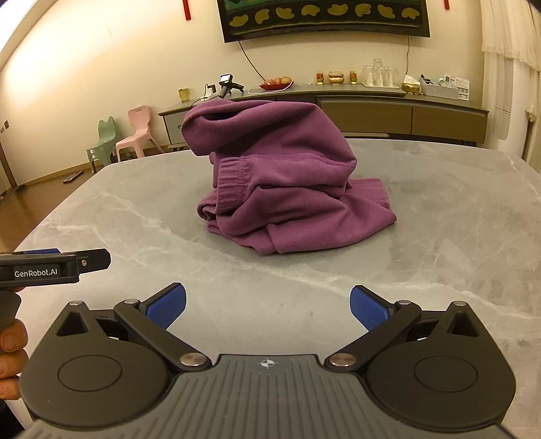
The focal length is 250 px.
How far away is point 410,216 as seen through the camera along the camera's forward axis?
0.267 m

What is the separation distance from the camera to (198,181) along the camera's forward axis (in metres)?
0.419

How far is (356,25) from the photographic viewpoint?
1196 mm

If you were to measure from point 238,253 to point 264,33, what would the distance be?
1.748 m

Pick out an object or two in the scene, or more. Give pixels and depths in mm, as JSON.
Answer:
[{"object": "ribbed cuff", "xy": [232, 184], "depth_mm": 258}, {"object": "red fruit plate", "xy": [276, 86], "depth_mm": 1546}]

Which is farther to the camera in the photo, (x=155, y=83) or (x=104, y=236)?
(x=155, y=83)

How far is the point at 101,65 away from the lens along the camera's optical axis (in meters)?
1.684

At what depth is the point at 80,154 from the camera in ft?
7.939

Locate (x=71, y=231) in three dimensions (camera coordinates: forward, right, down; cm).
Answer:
(35.9, -36.5, 0.6)

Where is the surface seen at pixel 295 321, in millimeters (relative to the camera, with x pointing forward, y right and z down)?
(188, 20, 74)

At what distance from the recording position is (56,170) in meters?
2.672

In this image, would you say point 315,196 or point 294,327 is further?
point 315,196

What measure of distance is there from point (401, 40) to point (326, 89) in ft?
2.441

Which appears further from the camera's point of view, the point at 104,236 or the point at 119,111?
the point at 119,111

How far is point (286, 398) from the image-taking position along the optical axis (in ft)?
0.151

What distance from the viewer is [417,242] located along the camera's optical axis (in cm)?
23.3

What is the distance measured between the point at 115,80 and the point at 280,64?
1.605 meters

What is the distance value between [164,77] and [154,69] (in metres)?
0.134
